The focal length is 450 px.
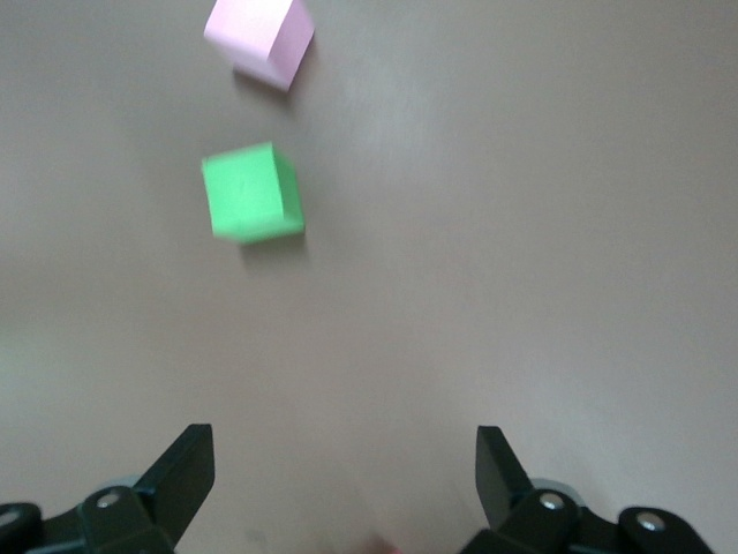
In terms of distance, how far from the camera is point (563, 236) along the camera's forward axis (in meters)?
0.39

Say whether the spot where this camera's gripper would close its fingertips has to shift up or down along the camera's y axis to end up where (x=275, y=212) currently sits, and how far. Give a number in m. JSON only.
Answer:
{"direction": "up", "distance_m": 0.117}

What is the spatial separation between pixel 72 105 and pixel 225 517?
0.43 metres

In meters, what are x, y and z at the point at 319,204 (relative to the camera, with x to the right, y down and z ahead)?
(-0.049, -0.071, 0.415)

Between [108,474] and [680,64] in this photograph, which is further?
[108,474]

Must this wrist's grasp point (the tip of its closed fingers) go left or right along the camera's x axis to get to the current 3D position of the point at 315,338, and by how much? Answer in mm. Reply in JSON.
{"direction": "left", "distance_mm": 43}

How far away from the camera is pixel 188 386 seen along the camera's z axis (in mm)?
427

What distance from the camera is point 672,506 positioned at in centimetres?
37.9

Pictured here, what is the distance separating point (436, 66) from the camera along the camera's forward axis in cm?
40.5

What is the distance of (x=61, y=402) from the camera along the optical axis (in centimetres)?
44.1

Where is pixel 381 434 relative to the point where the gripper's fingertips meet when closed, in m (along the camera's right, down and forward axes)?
(0.018, 0.077, 0.243)

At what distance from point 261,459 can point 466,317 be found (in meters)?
0.23

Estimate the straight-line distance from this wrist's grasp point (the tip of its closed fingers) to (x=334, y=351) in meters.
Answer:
0.25

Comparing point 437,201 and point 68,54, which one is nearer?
point 437,201

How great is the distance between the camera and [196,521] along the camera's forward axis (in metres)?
0.42

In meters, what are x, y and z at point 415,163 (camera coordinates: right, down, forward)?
(0.039, -0.108, 0.406)

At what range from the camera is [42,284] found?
1.461 ft

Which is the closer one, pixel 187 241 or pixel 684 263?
pixel 684 263

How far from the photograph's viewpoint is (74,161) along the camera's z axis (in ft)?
1.45

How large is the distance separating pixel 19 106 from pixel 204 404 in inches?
14.00

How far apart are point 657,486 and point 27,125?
0.69 meters

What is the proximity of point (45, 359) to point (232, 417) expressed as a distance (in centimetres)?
20.2

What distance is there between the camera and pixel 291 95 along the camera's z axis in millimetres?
420

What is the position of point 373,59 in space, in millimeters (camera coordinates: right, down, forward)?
(0, -206, 412)

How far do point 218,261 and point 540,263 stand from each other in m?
0.30
